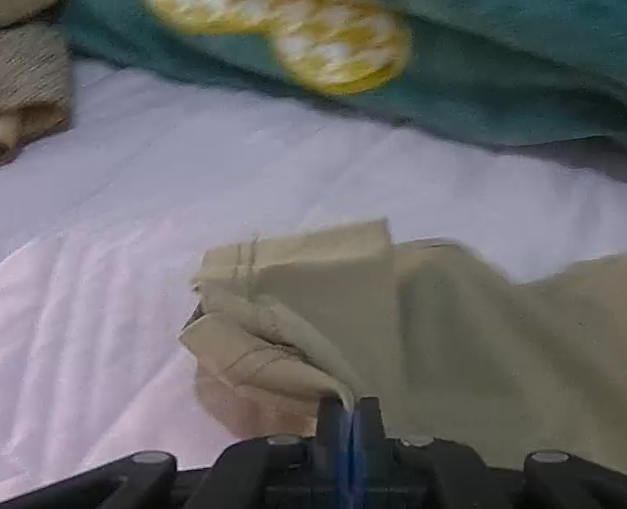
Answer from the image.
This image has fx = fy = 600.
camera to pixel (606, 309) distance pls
Roughly 11.3 in.
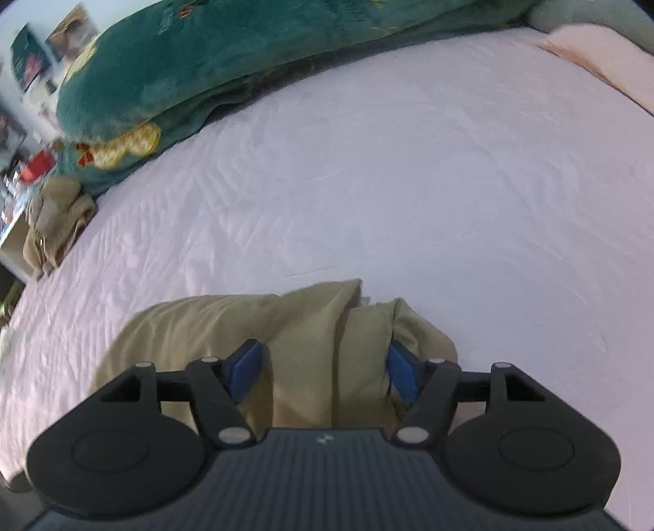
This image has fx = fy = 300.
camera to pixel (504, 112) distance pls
Roughly 11.2 in.
